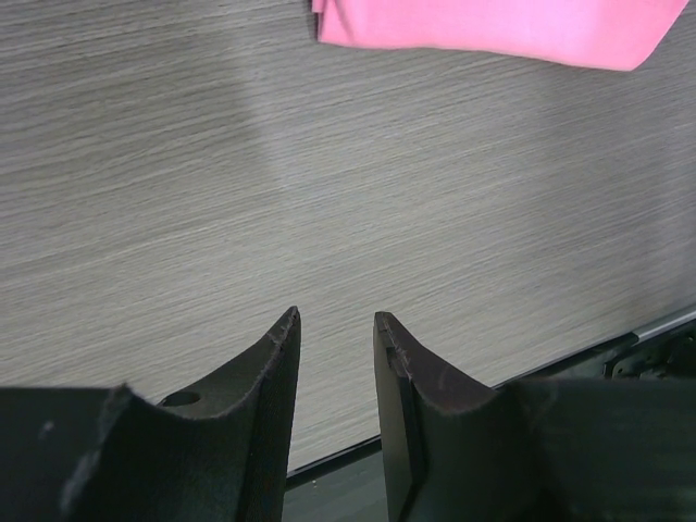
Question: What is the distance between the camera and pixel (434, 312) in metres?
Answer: Close to 0.338 m.

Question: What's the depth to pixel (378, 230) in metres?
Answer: 0.290 m or so.

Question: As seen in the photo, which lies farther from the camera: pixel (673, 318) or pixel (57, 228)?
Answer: Farther: pixel (673, 318)

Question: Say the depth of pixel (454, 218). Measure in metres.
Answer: 0.307 m from the camera.

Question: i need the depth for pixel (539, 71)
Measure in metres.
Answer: The camera is 0.283 m from pixel (539, 71).

